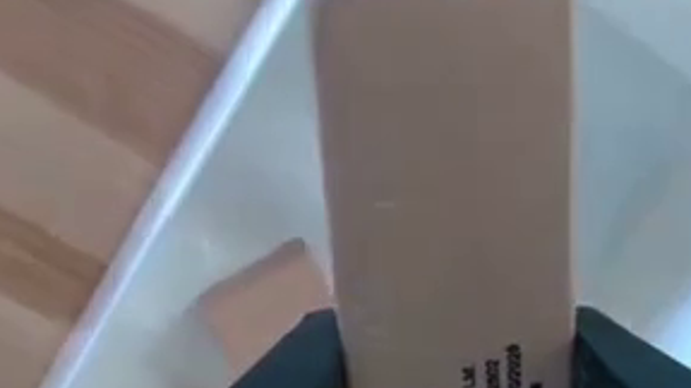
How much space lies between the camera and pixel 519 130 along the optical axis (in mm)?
89

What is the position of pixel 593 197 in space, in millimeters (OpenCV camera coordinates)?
(70, 1, 217)

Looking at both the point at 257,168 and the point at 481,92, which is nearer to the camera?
the point at 481,92

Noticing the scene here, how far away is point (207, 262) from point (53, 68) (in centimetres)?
5.7

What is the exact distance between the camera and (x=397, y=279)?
9.1cm

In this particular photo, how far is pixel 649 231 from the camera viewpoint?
219 millimetres

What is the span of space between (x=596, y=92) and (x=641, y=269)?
0.172ft

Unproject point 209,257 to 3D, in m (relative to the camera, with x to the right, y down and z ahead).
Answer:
(-0.033, 0.016, 0.192)

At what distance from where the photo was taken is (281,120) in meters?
0.19

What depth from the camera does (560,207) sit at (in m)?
0.09

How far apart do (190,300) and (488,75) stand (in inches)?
4.91

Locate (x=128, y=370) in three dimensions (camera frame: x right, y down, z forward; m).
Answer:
(-0.053, 0.043, 0.192)

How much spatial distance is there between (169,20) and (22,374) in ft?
0.30

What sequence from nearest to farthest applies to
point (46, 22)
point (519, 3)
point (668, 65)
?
point (519, 3)
point (46, 22)
point (668, 65)

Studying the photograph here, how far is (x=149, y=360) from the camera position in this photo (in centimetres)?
19.3

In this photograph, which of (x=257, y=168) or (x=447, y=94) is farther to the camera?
(x=257, y=168)

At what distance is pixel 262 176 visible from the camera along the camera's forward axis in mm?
192

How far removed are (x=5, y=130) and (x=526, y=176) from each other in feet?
0.43

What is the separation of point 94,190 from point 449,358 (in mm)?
118

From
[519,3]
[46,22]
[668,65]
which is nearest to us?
[519,3]

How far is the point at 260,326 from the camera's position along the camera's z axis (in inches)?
7.39

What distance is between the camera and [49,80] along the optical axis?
0.581ft

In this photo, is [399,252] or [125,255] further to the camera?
[125,255]
